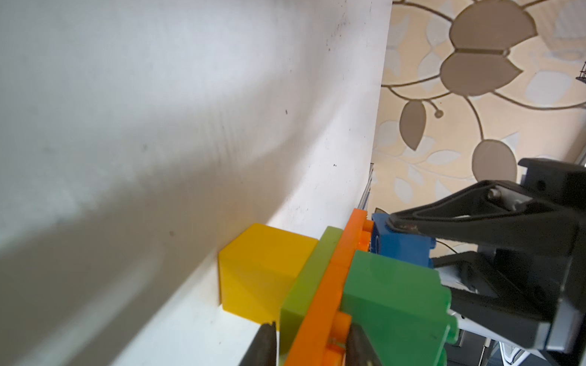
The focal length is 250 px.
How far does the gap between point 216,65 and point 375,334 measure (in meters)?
0.10

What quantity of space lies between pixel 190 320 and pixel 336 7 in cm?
20.5

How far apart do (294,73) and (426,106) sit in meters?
0.49

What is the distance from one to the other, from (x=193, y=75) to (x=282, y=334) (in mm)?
85

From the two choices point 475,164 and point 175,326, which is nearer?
point 175,326

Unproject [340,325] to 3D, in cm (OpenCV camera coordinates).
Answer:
(1.6, 4.3, 7.8)

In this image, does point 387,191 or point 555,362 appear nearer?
point 555,362

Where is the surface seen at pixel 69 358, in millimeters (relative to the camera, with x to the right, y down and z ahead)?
(-57, 43, 67)

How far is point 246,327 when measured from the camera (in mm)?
155

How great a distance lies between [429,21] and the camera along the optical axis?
46.9 centimetres

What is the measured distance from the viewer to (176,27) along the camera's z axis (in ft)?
0.24

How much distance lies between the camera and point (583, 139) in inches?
17.21

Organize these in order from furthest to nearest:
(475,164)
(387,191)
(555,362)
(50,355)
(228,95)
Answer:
(387,191), (475,164), (555,362), (228,95), (50,355)

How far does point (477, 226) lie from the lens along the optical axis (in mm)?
132

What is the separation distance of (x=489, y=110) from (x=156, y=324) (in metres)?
0.63

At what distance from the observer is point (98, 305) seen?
71mm

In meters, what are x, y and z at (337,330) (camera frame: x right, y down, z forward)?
(0.014, 0.045, 0.078)

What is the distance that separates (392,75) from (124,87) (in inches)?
22.52

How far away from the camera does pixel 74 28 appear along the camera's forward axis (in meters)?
0.06

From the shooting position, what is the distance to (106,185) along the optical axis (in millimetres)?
67

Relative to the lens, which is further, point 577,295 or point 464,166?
point 464,166

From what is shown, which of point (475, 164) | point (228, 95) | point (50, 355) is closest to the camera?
point (50, 355)

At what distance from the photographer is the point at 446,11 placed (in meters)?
0.45
